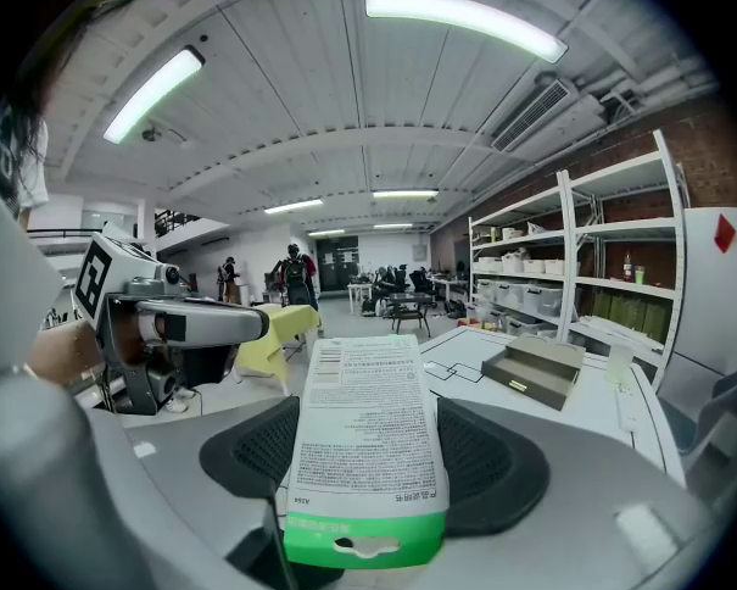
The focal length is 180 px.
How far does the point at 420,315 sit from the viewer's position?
2.912m

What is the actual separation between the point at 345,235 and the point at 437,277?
3.059m

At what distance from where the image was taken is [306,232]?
5.698 m

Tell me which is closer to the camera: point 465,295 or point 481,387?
point 481,387

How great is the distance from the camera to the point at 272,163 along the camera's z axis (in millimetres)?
2315

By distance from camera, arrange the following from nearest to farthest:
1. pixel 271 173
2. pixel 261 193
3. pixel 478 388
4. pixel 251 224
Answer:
1. pixel 478 388
2. pixel 271 173
3. pixel 261 193
4. pixel 251 224

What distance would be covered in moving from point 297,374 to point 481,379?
6.301 ft

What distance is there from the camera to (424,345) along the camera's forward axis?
0.673 m

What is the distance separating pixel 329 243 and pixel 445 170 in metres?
3.731

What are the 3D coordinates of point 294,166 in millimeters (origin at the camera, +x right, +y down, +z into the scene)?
(-1174, -2074, 2526)

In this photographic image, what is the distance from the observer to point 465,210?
158.19 inches

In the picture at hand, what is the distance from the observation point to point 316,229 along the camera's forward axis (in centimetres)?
563.0

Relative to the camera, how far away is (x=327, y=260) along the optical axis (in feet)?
18.182

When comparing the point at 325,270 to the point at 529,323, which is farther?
the point at 325,270

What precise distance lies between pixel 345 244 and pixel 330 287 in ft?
4.539

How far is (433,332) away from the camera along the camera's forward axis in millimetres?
3035

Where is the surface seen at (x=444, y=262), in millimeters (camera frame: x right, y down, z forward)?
(2431, -1058, 5686)

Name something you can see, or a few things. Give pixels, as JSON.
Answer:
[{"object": "small package", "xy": [366, 443]}]
